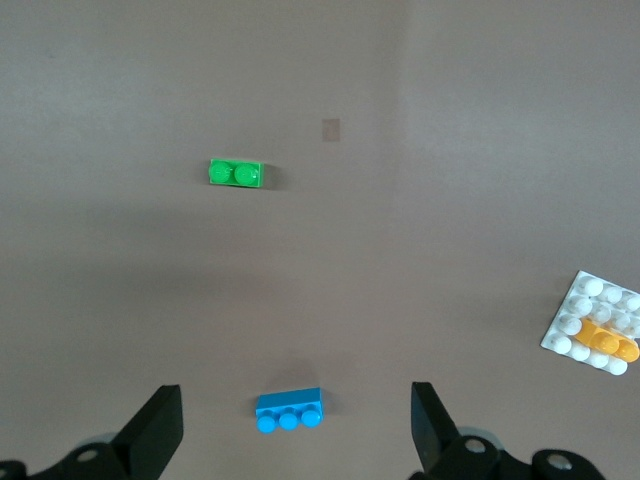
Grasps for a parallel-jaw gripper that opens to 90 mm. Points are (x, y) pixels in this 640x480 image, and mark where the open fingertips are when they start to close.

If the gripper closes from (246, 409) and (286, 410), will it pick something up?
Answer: No

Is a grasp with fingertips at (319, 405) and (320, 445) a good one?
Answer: No

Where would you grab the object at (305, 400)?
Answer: [[277, 385], [279, 431]]

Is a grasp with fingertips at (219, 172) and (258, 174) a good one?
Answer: No

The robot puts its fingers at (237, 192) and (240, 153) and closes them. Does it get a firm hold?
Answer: Yes

